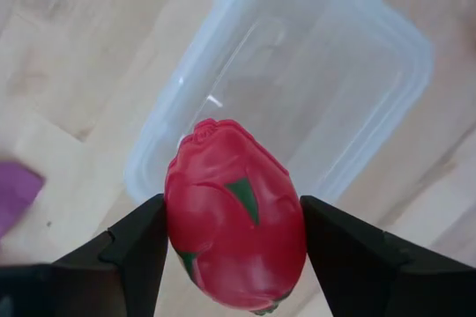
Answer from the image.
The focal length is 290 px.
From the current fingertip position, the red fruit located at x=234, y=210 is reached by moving 0.2 in left, 0.5 in up and 0.8 in back.
